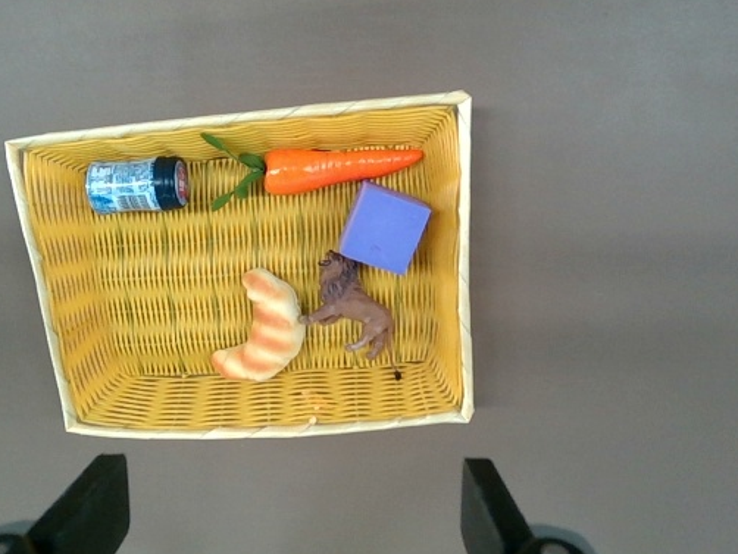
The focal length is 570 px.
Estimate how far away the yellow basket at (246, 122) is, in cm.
50.4
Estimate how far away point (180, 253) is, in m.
0.55
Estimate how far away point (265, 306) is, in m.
0.53
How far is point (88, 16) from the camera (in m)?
0.51
